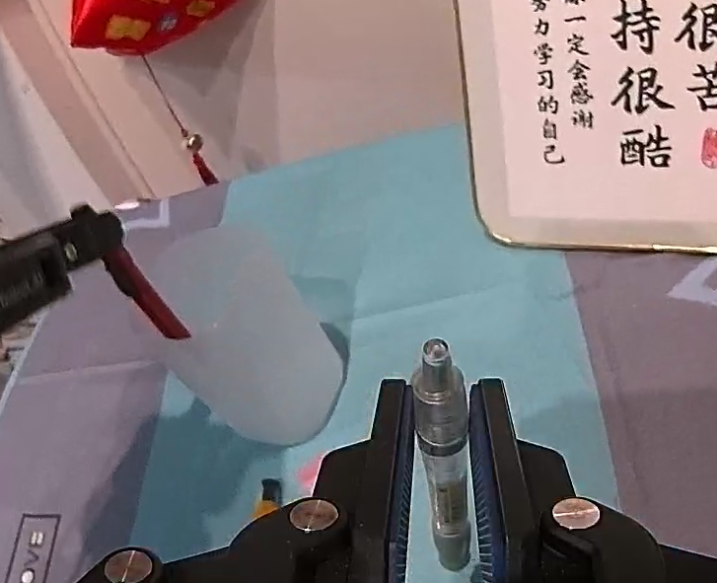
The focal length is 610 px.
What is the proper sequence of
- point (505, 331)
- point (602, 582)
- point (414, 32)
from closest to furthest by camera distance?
point (602, 582)
point (505, 331)
point (414, 32)

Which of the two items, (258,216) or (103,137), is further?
(103,137)

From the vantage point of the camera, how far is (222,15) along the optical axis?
613 millimetres

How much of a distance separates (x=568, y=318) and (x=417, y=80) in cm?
43.0

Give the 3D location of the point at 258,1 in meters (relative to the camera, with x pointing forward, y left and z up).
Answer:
(0.596, 0.115, 0.307)

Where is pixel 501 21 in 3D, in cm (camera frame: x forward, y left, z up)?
(29.2, -7.3, 14.3)

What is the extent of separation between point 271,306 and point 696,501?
0.200 m

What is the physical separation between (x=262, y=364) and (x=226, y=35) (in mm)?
493

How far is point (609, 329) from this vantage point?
28.2cm

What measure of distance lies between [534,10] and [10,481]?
444 millimetres

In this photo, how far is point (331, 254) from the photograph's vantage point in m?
0.401

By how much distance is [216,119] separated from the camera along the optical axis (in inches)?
28.33

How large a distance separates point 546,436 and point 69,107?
0.698m

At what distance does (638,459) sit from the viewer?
9.23 inches

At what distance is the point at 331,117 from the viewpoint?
2.286ft

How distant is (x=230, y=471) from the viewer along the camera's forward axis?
312 millimetres

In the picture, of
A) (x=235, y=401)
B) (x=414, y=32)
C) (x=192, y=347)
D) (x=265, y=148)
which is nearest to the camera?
(x=192, y=347)

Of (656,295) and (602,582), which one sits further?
(656,295)

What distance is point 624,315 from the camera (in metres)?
0.284

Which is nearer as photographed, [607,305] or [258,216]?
[607,305]

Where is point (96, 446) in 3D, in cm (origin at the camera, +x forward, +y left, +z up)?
(35.7, 17.0, -10.1)

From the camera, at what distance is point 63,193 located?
762mm

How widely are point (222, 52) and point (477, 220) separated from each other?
42.7 cm
